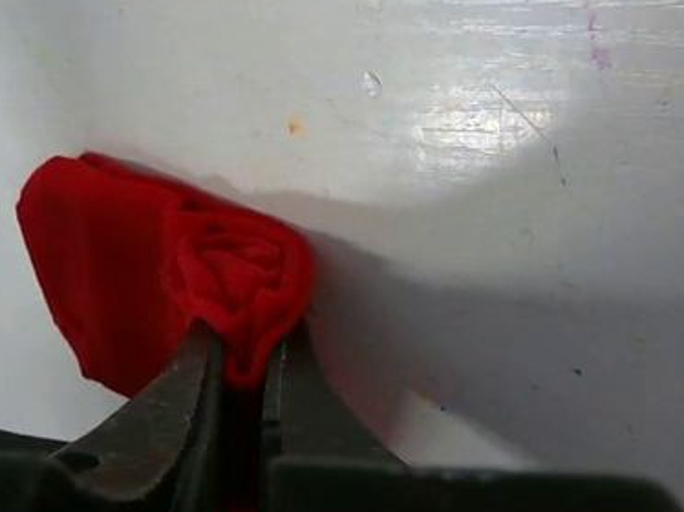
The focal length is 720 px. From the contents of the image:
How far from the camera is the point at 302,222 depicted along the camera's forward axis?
14.4 centimetres

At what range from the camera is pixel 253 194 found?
150mm

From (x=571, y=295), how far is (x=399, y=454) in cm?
6.2

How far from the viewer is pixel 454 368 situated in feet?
0.438

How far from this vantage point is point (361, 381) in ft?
0.503

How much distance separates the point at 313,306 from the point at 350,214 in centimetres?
2.7

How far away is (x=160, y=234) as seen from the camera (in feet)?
0.536

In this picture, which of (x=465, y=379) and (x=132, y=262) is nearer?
(x=465, y=379)

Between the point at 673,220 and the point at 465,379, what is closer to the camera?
the point at 673,220

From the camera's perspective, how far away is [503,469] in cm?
13.6

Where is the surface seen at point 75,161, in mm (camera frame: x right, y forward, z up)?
(-68, 178, 24)

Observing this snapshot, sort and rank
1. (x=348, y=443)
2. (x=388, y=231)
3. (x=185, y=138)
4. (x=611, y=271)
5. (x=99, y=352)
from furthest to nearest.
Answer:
(x=99, y=352) → (x=185, y=138) → (x=388, y=231) → (x=611, y=271) → (x=348, y=443)

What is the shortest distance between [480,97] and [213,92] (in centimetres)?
6.1

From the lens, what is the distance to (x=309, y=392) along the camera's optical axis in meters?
0.099

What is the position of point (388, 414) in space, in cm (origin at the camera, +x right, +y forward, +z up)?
(0.9, 15.2, -3.3)

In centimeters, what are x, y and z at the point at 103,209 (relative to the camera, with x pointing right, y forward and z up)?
(-5.8, 17.0, 1.1)

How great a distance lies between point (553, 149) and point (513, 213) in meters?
0.012

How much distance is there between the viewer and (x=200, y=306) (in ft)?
0.452

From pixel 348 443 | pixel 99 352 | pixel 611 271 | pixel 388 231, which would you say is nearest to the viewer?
pixel 348 443

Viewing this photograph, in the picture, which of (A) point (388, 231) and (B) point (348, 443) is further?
(A) point (388, 231)

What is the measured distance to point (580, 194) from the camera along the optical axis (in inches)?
4.04
